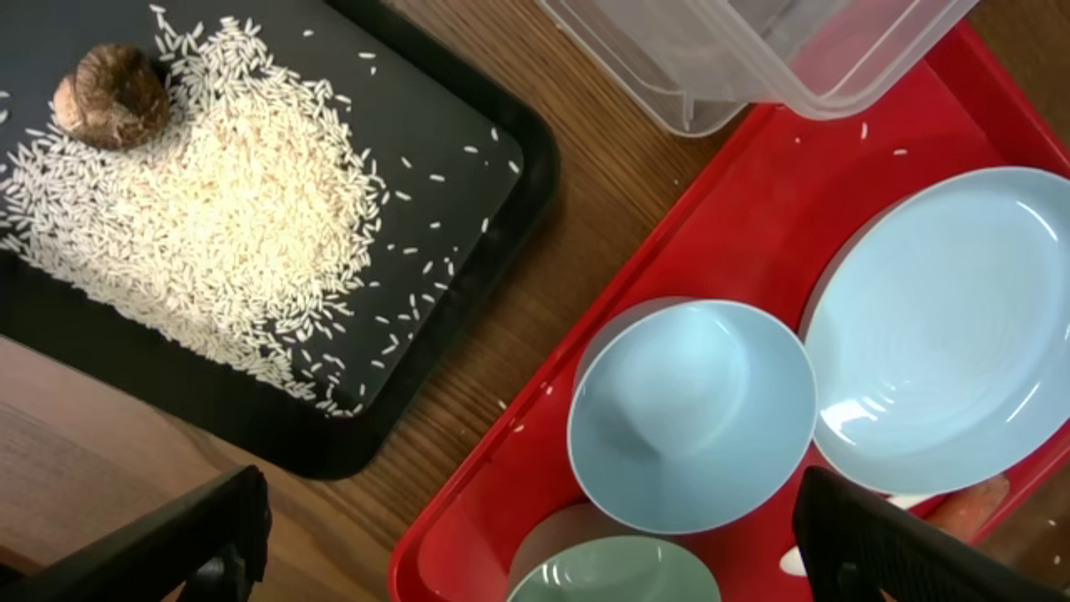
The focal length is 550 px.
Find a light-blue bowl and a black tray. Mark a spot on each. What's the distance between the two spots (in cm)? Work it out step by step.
Light-blue bowl: pixel (692, 417), depth ≈ 29.8 cm
Black tray: pixel (428, 102), depth ≈ 23.8 cm
Gap across the image ≈ 20.1 cm
Depth gap = 29.8 − 23.8 = 6.0 cm
Straight-line distance = √(gap across the image² + depth gap²) = √(20.1² + 6.0²) = 21.0 cm
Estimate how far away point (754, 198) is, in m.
0.269
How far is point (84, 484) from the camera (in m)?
0.270
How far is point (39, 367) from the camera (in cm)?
25.1
